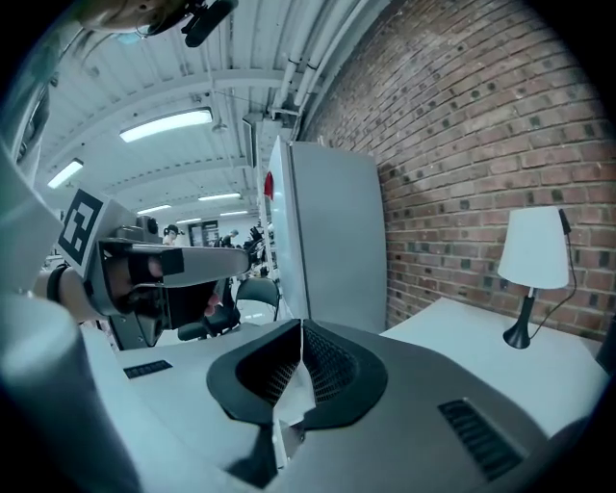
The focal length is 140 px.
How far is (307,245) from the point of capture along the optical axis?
591mm

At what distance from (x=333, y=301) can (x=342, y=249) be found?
24.4cm

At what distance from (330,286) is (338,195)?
0.410m

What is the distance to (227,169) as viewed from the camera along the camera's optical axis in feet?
9.331

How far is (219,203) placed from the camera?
3842 millimetres

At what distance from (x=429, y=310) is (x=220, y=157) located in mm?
3531

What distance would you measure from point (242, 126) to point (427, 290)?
2.792 m

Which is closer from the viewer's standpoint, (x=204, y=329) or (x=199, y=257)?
(x=199, y=257)

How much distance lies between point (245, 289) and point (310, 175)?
0.960 m

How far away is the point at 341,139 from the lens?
1024 millimetres

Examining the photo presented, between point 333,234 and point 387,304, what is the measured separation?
24.91 inches

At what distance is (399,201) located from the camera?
0.676 m

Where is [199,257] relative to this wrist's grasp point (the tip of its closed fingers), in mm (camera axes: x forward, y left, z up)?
(-3, 80, 44)

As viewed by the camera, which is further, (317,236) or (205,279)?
(317,236)

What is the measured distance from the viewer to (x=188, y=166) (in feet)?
7.321

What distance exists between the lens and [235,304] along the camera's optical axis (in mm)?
1100

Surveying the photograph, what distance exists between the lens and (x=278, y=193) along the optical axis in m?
0.630

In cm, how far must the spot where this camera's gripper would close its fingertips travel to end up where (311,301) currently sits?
53.5

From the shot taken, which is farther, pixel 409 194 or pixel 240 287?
pixel 240 287

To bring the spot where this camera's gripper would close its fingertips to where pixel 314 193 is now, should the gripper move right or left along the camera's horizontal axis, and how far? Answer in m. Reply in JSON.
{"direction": "right", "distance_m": 0.043}

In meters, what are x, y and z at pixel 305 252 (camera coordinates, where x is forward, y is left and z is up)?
(0.590, 0.001, -0.027)

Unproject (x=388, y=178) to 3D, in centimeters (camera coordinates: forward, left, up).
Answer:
(71.4, -46.7, 38.2)

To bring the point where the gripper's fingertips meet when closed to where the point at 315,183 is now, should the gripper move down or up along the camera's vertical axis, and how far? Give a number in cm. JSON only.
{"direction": "up", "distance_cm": 32.2}

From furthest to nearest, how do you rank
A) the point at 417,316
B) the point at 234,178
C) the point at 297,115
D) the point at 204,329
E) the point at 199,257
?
the point at 234,178, the point at 297,115, the point at 204,329, the point at 417,316, the point at 199,257

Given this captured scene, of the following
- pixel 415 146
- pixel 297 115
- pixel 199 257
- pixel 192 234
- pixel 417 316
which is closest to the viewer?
pixel 199 257

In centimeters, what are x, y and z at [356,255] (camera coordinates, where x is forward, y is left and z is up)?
(67.2, -24.3, -4.6)

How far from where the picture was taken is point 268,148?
1982mm
